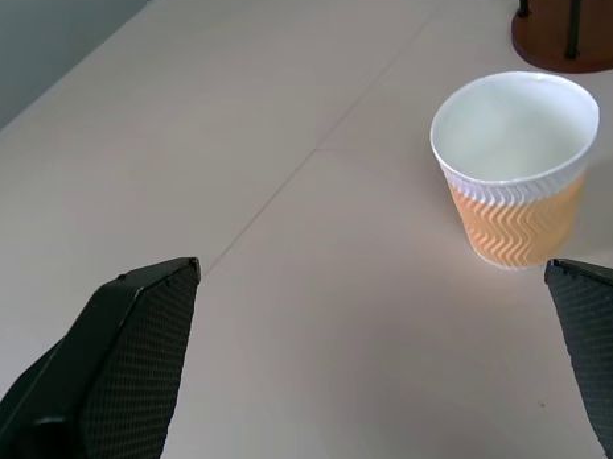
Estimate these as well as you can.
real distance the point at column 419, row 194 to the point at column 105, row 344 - 29.5 cm.
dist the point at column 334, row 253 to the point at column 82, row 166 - 29.4 cm.
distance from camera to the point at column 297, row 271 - 33.9 cm.
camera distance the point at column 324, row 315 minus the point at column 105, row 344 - 24.4 cm.
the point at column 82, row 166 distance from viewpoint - 50.0 cm.
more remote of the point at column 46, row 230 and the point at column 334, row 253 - The point at column 46, row 230.
